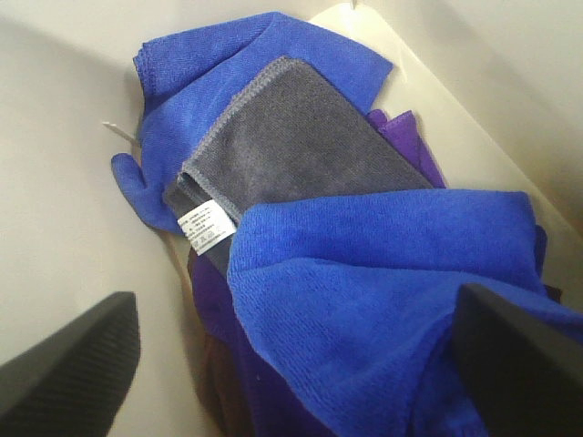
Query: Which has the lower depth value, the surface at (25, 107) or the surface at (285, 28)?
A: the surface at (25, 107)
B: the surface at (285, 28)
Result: A: the surface at (25, 107)
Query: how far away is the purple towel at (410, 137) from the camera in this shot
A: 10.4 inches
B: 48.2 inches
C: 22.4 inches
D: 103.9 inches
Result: A: 10.4 inches
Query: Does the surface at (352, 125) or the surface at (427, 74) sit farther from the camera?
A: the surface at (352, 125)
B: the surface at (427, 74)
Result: B: the surface at (427, 74)
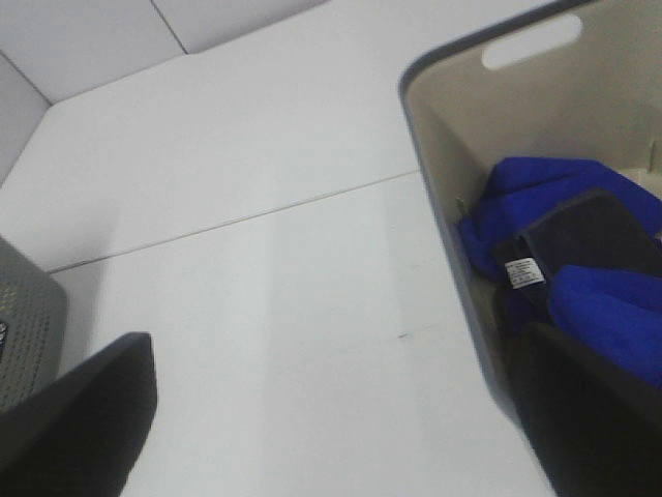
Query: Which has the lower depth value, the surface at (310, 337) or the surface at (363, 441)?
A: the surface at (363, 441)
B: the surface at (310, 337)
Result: A: the surface at (363, 441)
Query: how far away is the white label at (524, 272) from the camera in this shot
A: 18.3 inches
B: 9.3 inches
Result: A: 18.3 inches
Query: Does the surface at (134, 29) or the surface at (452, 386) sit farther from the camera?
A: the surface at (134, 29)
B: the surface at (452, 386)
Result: A: the surface at (134, 29)
